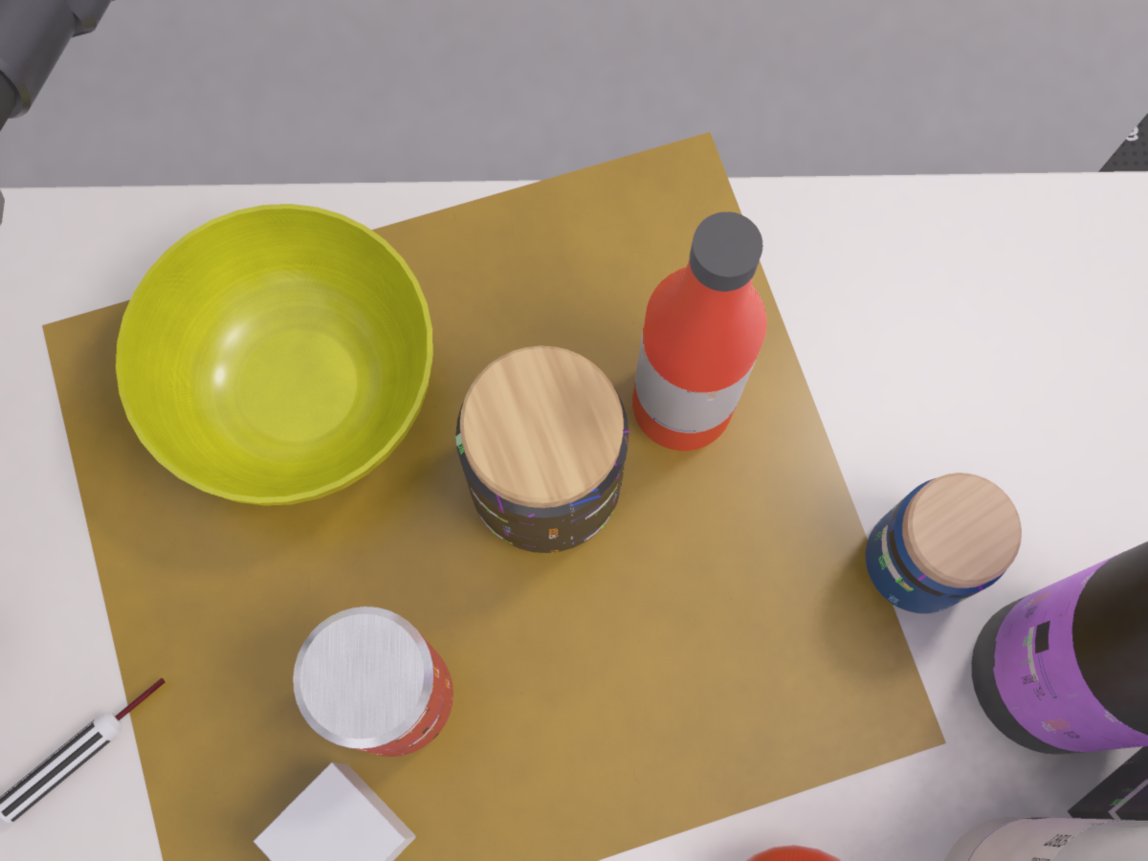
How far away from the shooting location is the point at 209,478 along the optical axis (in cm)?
73.0

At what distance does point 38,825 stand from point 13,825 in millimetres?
13

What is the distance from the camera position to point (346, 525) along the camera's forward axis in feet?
2.509

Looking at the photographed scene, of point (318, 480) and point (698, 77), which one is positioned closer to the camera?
point (318, 480)

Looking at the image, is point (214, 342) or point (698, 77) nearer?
point (214, 342)

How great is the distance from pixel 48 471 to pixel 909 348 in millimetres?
514

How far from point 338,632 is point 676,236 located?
1.097ft

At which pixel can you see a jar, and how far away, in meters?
(943, 542), 0.666 meters

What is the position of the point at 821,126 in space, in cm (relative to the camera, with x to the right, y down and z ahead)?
(25.7, -31.6, 137.7)

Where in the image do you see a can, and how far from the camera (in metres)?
(372, 683), 0.620 metres

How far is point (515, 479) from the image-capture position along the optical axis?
0.646 metres

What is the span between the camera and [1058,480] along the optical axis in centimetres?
77.4

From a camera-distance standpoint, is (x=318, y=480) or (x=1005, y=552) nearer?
(x=1005, y=552)

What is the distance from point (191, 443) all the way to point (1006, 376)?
0.478 meters

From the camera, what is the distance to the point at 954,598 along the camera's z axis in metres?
0.691

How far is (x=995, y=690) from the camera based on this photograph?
2.321ft

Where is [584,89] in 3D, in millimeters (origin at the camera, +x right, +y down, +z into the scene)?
(10, -334, 1297)

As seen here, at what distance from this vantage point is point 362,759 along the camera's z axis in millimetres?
729

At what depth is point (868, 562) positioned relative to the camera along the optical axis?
0.749m
